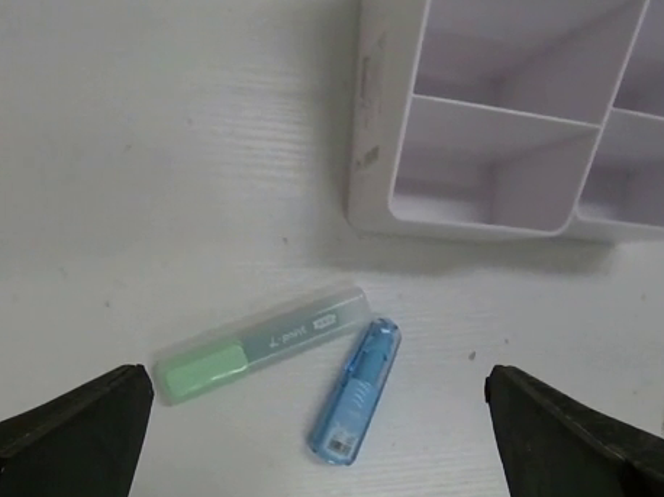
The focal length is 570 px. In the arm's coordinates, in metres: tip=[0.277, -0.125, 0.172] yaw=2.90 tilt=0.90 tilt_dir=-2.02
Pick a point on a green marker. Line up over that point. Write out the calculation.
Green marker: pixel (235, 351)
Where the gripper would land: (255, 342)
Offset right in the picture ≈ -0.010 m
Offset up in the picture ≈ -0.005 m
Picture right, in the arm's axes = (cos(yaw), sin(yaw)) = (cos(2.90), sin(2.90)) = (-0.971, 0.239)
Picture up, in the arm's axes = (-sin(yaw), cos(yaw)) = (-0.239, -0.971)
Move = offset right × picture right + offset up × picture up = -0.010 × (-0.971, 0.239) + (-0.005) × (-0.239, -0.971) = (0.011, 0.002) m
New position = tip + move = (0.277, -0.125) + (0.011, 0.002) = (0.288, -0.123) m
Length of the move = √(0.011² + 0.002²) = 0.011 m
Lined up to begin with (within 0.02 m)? 0.011 < 0.02, so yes
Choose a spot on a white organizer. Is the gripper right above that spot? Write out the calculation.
White organizer: pixel (579, 97)
Where the gripper would land: (255, 342)
Offset right in the picture ≈ 0.143 m
Offset up in the picture ≈ 0.116 m
Picture right, in the arm's axes = (cos(yaw), sin(yaw)) = (cos(2.90), sin(2.90)) = (-0.971, 0.239)
Picture up, in the arm's axes = (-sin(yaw), cos(yaw)) = (-0.239, -0.971)
Move = offset right × picture right + offset up × picture up = 0.143 × (-0.971, 0.239) + 0.116 × (-0.239, -0.971) = (-0.167, -0.078) m
New position = tip + move = (0.277, -0.125) + (-0.167, -0.078) = (0.110, -0.203) m
Length of the move = √((-0.167)² + (-0.078)²) = 0.184 m
Lined up (within 0.02 m)? 0.184 ≥ 0.02, so no
